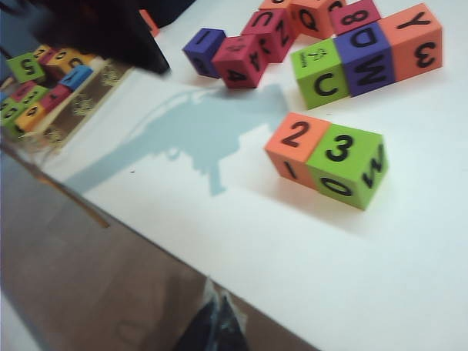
**Question:** Could you work out how far sideways the hand needs to shift to line up with the lime-green cube @ (317, 64)?
**Answer:** right: 3.0 inches

**Question:** Could you work out how far sideways the hand needs to shift to line up with the purple block @ (365, 50)?
**Answer:** right: 4.8 inches

**Question:** In the direction the gripper is pointing, how far off is the purple block @ (365, 50)?
**Answer:** 12.4 inches

**Question:** if the hand moves 21 inches straight ahead, does it still fall short of the lime-green cube @ (317, 64)
**Answer:** no

